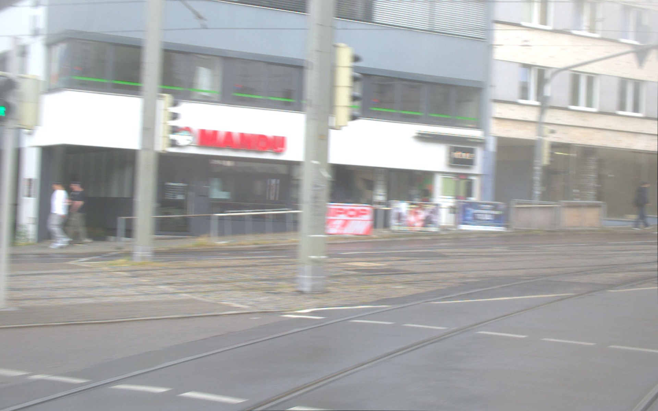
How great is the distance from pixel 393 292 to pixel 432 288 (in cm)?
71

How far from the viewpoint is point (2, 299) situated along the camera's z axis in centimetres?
1516

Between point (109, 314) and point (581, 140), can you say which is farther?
point (581, 140)

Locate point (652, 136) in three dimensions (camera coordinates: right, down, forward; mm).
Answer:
(12422, -2458, 44783)

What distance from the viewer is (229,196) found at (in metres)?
37.2

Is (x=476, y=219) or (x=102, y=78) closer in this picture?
(x=102, y=78)

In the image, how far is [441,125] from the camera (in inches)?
1561

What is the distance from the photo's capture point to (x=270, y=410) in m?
7.99

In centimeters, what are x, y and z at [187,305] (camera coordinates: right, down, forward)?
(-169, 126, 1427)

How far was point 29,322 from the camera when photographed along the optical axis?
12505 millimetres

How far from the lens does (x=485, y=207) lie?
36.8 m

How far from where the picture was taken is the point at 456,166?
131 feet

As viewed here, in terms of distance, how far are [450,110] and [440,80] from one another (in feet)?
10.7

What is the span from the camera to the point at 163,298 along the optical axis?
602 inches

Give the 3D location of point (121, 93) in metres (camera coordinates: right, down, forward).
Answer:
(-5.89, -3.08, 33.74)

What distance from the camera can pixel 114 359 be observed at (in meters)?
10.3

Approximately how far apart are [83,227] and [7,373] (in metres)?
24.6

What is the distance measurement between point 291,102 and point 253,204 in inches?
232

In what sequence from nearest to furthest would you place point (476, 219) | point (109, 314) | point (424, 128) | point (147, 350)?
point (147, 350) < point (109, 314) < point (476, 219) < point (424, 128)

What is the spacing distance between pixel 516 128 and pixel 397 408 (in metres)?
34.1

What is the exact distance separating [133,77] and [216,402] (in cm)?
3449

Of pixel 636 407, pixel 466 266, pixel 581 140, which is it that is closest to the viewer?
pixel 636 407

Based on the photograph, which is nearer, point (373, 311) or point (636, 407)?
point (636, 407)
